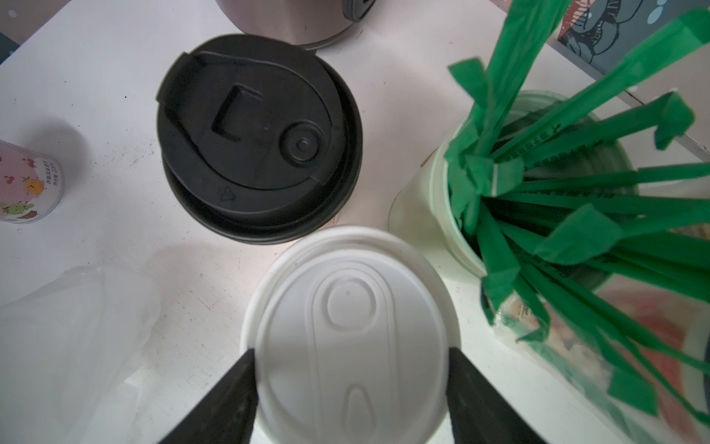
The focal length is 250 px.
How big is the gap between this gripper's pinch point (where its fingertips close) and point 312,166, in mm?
72

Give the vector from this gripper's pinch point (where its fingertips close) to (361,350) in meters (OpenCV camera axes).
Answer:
(0.002, -0.008, -0.008)

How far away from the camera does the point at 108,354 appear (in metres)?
0.25

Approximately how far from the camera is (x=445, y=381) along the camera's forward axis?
0.09 m

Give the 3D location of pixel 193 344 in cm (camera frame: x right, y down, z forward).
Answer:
(-16.3, 12.0, 25.5)

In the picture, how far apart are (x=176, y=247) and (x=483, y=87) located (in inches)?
12.07

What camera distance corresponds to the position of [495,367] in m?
0.27

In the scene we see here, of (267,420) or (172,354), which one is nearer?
(267,420)

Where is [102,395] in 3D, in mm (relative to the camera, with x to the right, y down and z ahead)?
(-247, 162, 245)

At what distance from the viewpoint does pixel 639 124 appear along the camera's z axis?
0.12 meters

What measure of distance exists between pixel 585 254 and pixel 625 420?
0.15m

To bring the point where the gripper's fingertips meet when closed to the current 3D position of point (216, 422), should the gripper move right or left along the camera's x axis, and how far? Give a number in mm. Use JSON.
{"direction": "left", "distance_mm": 37}

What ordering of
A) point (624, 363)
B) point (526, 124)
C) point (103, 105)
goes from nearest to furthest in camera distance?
point (624, 363)
point (526, 124)
point (103, 105)

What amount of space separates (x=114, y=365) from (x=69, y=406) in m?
0.05

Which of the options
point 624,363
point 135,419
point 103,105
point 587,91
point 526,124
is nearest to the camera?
point 624,363

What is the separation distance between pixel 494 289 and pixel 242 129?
0.361 feet

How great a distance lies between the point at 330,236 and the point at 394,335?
0.04 meters

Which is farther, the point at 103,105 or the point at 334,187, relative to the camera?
the point at 103,105

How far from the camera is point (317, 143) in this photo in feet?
0.33

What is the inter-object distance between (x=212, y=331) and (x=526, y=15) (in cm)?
32.1

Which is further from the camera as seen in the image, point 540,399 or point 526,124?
point 540,399

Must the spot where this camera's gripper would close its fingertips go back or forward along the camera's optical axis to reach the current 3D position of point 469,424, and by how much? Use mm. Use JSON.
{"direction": "back", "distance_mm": 18}

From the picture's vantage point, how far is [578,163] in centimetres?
14.7

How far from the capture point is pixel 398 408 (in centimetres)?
8.5

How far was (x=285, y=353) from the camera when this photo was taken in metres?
0.09

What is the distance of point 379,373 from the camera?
86mm

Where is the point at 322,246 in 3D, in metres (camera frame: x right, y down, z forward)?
(-0.011, 0.009, 0.093)
